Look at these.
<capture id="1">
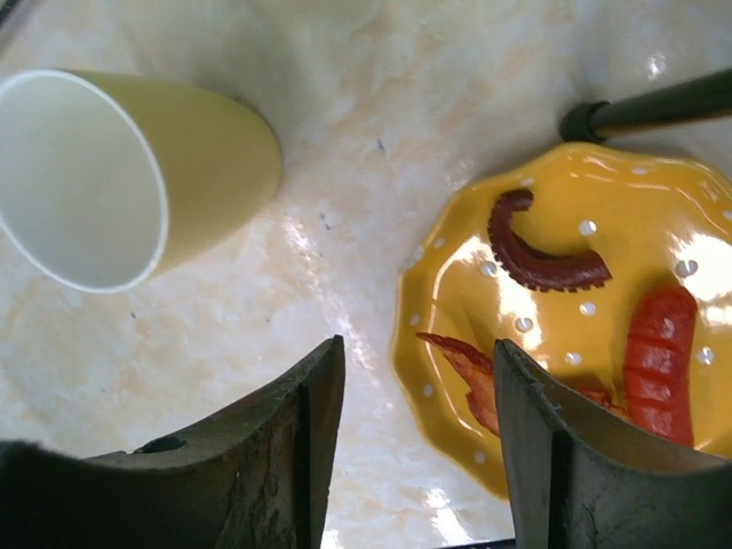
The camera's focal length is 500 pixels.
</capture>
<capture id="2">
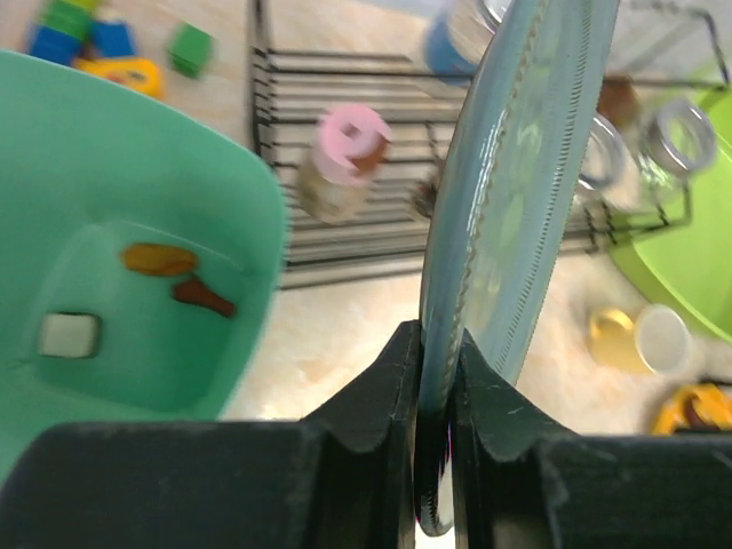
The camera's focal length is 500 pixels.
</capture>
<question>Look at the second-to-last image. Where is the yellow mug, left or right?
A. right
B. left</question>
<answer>B</answer>
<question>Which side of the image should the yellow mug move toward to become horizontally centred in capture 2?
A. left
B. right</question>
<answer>A</answer>
